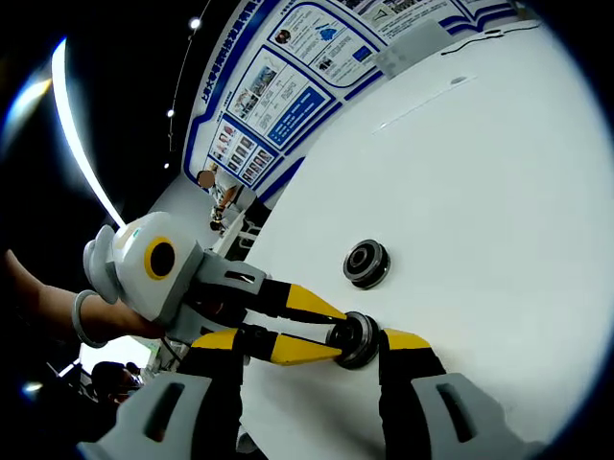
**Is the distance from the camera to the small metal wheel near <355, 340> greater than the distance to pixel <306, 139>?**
no

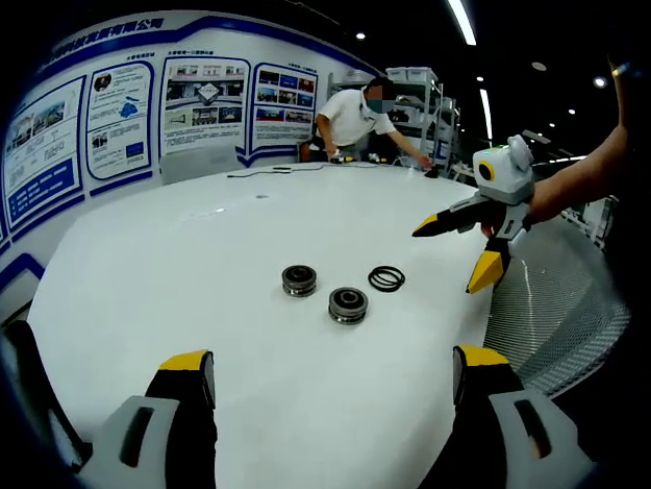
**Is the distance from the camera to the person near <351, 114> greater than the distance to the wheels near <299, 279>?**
yes

